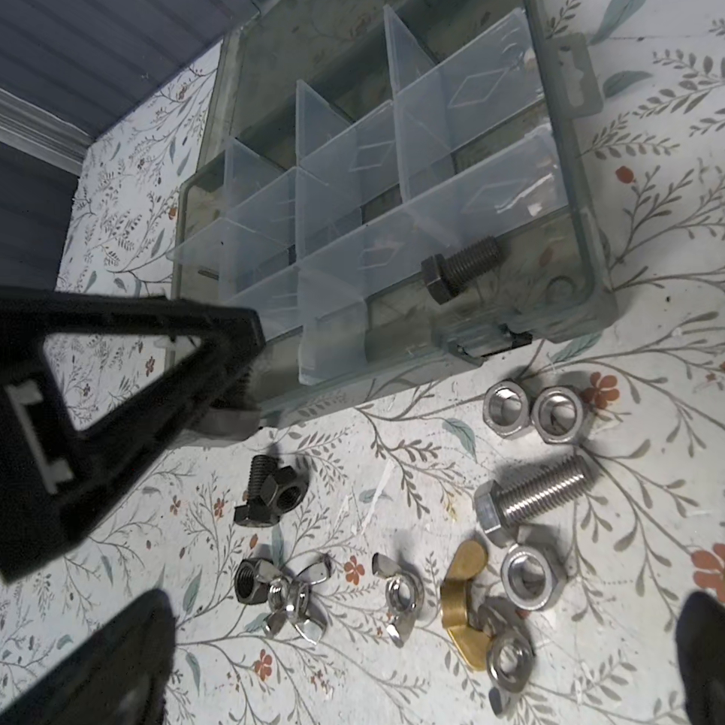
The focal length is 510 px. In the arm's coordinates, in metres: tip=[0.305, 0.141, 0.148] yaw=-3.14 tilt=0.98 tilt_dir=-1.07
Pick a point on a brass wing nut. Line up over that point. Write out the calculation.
Brass wing nut: pixel (469, 561)
Spot straight below the gripper: (624, 569)
Gap right in the image ≈ -0.068 m
Gap up in the image ≈ 0.001 m
Image right, in the arm's axes = (cos(yaw), sin(yaw)) = (cos(-3.14), sin(-3.14)) = (-1.000, -0.002)
Image up, in the arm's axes = (-sin(yaw), cos(yaw)) = (0.002, -1.000)
Move = gap right × image right + gap up × image up = -0.068 × (-1.000, -0.002) + 0.001 × (0.002, -1.000) = (0.068, -0.001) m
Goal = tip + move = (0.305, 0.141) + (0.068, -0.001) = (0.373, 0.140) m
Length of the move = √(0.068² + (-0.001)²) = 0.068 m
Already lined up (within 0.02 m)? 0.068 ≥ 0.02, so no
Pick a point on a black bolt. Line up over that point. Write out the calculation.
Black bolt: pixel (449, 273)
Spot straight below the gripper: (624, 569)
Gap right in the image ≈ -0.062 m
Gap up in the image ≈ 0.129 m
Image right, in the arm's axes = (cos(yaw), sin(yaw)) = (cos(-3.14), sin(-3.14)) = (-1.000, -0.002)
Image up, in the arm's axes = (-sin(yaw), cos(yaw)) = (0.002, -1.000)
Move = gap right × image right + gap up × image up = -0.062 × (-1.000, -0.002) + 0.129 × (0.002, -1.000) = (0.062, -0.129) m
Goal = tip + move = (0.305, 0.141) + (0.062, -0.129) = (0.367, 0.012) m
Length of the move = √(0.062² + (-0.129)²) = 0.143 m
Already lined up (within 0.02 m)? 0.143 ≥ 0.02, so no
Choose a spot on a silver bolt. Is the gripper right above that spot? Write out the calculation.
Silver bolt: pixel (505, 508)
Spot straight below the gripper: (624, 569)
Gap right in the image ≈ -0.043 m
Gap up in the image ≈ 0.022 m
Image right, in the arm's axes = (cos(yaw), sin(yaw)) = (cos(-3.14), sin(-3.14)) = (-1.000, -0.002)
Image up, in the arm's axes = (-sin(yaw), cos(yaw)) = (0.002, -1.000)
Move = gap right × image right + gap up × image up = -0.043 × (-1.000, -0.002) + 0.022 × (0.002, -1.000) = (0.043, -0.022) m
Goal = tip + move = (0.305, 0.141) + (0.043, -0.022) = (0.348, 0.119) m
Length of the move = √(0.043² + (-0.022)²) = 0.048 m
Lined up (within 0.02 m)? 0.048 ≥ 0.02, so no
